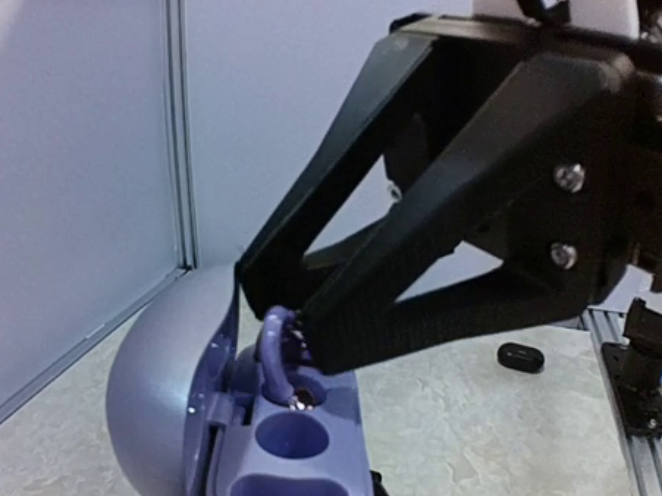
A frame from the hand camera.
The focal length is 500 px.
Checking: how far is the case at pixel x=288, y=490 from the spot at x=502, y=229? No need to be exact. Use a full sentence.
The segment joining the case at pixel x=288, y=490 and the spot at x=502, y=229 has a length of 3 inches.
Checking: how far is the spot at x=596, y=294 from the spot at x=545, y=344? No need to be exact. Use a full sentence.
The segment joining the spot at x=596, y=294 and the spot at x=545, y=344 has a length of 25 inches.
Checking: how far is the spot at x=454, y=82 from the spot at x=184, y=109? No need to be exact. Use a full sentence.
The segment joining the spot at x=454, y=82 and the spot at x=184, y=109 has a length of 32 inches.
